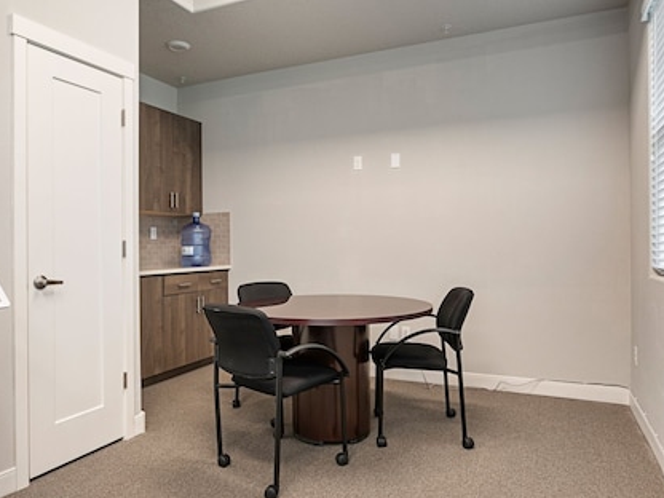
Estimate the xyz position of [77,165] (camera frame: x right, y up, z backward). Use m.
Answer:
(-1.38, 0.45, -2.65)

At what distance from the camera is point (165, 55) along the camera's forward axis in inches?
171

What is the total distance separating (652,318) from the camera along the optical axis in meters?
2.81

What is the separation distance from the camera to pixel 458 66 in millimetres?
4078

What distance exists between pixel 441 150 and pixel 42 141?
2.91 meters

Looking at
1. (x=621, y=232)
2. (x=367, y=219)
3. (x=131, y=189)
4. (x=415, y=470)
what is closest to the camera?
(x=415, y=470)

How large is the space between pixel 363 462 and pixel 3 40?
2.70m

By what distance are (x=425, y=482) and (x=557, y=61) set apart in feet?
10.3

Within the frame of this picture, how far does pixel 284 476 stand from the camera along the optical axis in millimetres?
2448

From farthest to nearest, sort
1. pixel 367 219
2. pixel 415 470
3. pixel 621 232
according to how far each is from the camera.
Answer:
pixel 367 219, pixel 621 232, pixel 415 470

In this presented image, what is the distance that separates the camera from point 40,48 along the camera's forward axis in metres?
2.44

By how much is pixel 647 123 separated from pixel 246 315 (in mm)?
2537

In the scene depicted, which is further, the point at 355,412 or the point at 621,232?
the point at 621,232

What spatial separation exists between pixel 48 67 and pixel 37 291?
113 cm

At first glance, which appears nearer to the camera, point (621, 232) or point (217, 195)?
point (621, 232)

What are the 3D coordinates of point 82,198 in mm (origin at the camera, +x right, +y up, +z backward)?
(-1363, 273, -2679)

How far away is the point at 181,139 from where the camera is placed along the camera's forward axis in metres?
4.80

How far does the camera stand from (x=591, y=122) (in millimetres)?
3685

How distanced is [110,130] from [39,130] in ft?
1.49

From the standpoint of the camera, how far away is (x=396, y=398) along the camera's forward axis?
3.73 m

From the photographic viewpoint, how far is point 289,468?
254cm

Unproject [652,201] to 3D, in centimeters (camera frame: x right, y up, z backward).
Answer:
(181, 27, -284)

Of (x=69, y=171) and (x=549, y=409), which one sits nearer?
(x=69, y=171)
